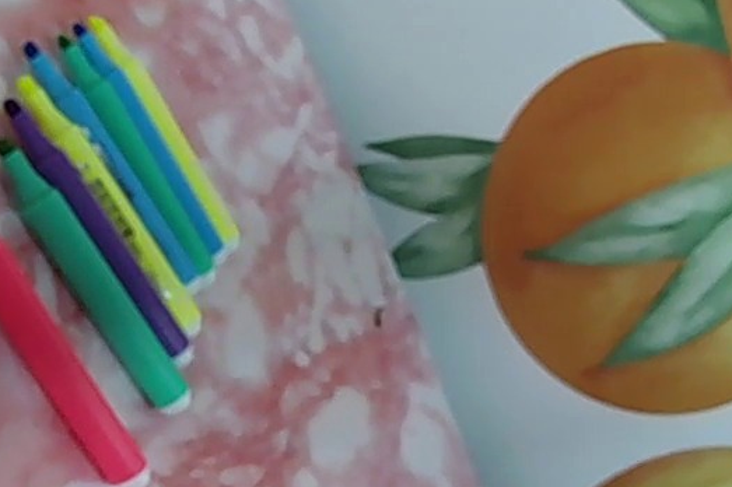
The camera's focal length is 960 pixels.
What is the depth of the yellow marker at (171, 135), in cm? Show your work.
Real size: about 11.8 cm
Opposite edges: (99, 17), (237, 243)
Size in pixels = sqrt((237 - 99)^2 + (243 - 17)^2) = 265 px
Distance = focal length * real size / size in pixels = 960 * 11.8 / 265 = 42.7 cm
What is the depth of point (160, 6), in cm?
46.8
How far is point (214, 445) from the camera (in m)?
0.394
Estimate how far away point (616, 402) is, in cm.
65.7
